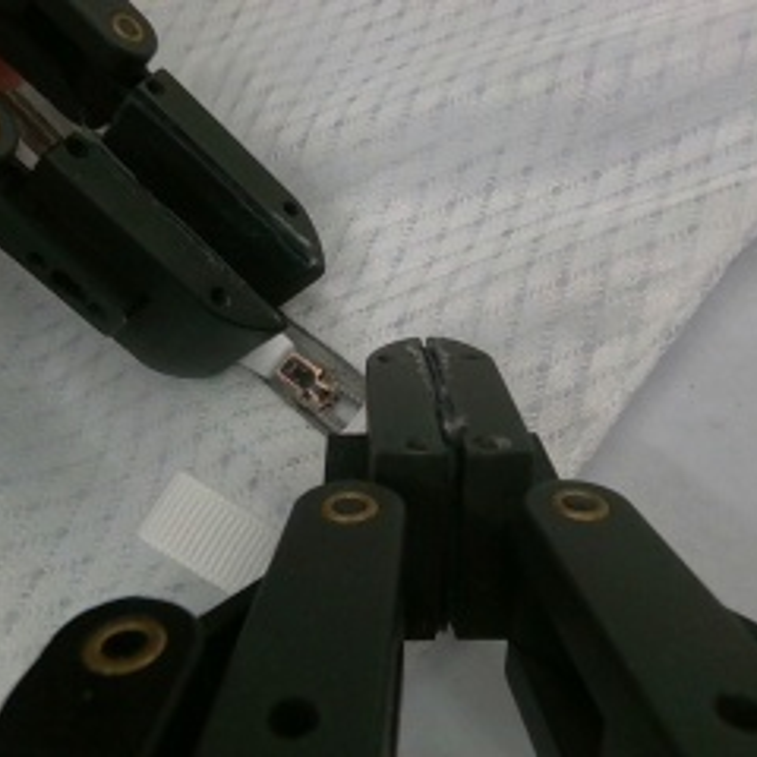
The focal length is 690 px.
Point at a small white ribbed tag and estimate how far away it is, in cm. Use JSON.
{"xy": [197, 528], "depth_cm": 10.8}
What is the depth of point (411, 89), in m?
0.150
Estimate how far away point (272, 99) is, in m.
0.159
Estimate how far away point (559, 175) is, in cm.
13.4
